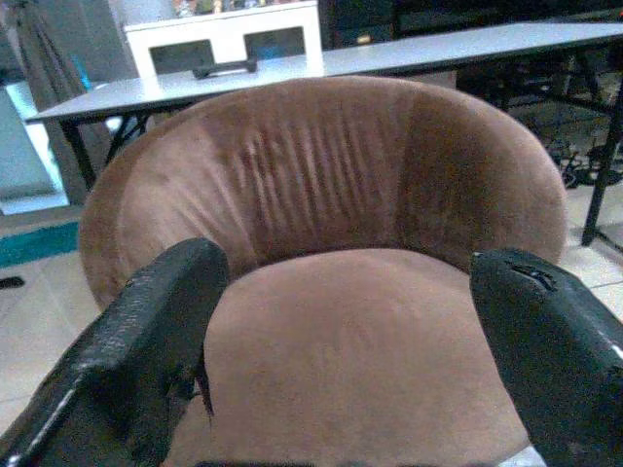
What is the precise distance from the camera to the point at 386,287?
0.744 meters

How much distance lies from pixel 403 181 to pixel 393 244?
14.9cm

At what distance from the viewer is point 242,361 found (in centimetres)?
62.4

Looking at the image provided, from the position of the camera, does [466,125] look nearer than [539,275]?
No

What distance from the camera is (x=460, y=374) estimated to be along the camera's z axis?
56.1 cm

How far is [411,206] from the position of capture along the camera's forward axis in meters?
0.839

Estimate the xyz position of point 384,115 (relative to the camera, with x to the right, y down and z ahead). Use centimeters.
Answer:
(15.1, -24.8, 84.2)

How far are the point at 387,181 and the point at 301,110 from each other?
24.3 centimetres

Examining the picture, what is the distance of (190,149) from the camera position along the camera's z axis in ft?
2.632

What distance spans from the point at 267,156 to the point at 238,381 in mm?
463

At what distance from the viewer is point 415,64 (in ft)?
3.253

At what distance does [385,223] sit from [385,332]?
31.0cm

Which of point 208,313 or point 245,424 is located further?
point 245,424

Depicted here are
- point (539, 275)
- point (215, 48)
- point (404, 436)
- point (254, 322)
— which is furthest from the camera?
point (215, 48)

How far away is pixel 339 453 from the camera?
1.644ft

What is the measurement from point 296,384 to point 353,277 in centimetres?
27.4

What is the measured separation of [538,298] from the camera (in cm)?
7.5

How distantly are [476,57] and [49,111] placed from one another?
1.092 metres

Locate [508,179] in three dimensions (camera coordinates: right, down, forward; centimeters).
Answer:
(34.2, -9.1, 68.9)

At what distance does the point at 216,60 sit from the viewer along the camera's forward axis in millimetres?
1526

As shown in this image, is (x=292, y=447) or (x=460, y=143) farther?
(x=460, y=143)

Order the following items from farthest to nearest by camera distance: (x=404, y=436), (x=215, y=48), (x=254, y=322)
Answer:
1. (x=215, y=48)
2. (x=254, y=322)
3. (x=404, y=436)

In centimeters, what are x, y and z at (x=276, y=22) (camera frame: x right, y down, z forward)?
(-13.7, -79.6, 150.4)
